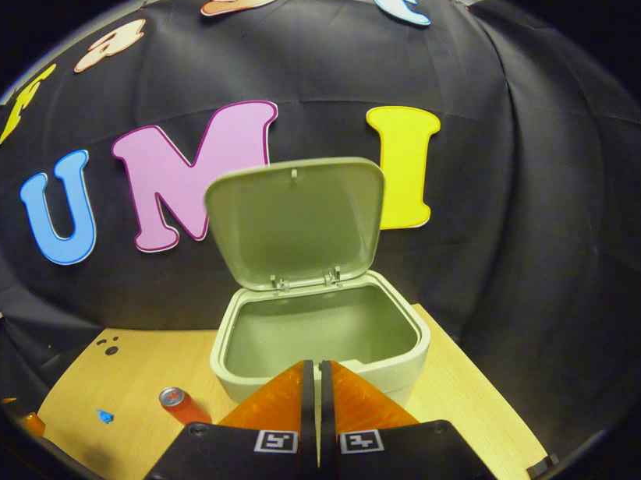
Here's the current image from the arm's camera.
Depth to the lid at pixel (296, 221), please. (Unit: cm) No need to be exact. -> Approximately 28 centimetres
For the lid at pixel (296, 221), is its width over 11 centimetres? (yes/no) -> Yes
